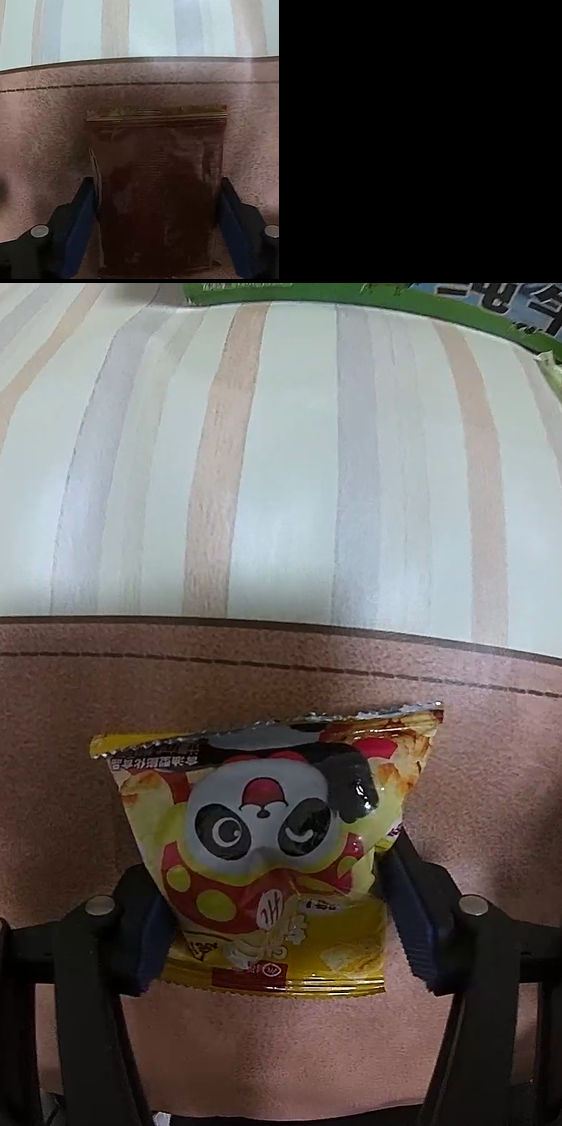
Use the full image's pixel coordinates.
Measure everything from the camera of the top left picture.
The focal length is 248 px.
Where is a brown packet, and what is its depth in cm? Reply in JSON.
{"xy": [157, 191], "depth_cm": 10.4}
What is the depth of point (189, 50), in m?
0.11
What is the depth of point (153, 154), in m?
0.10
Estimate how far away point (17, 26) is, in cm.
12.5
